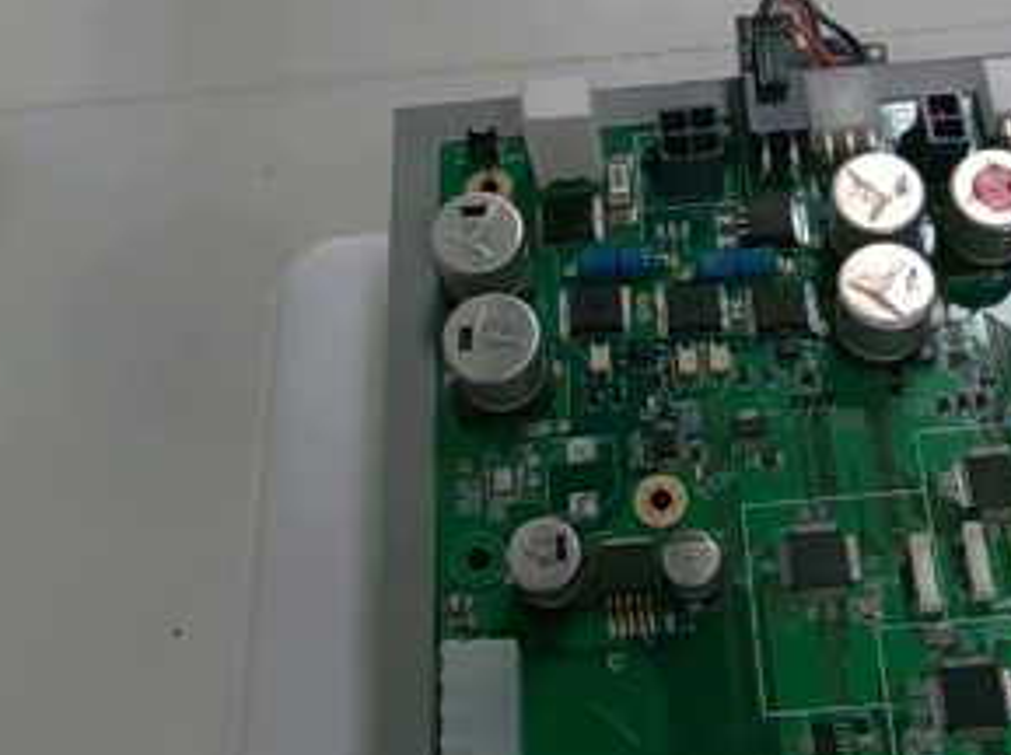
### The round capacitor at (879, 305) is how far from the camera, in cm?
The round capacitor at (879, 305) sits about 24.4 centimetres away.

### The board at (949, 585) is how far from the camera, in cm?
The board at (949, 585) sits about 23.4 centimetres away.

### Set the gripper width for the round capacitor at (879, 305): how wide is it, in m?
0.017 metres or so.

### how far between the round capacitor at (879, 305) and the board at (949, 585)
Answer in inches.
Roughly 1.9 inches.

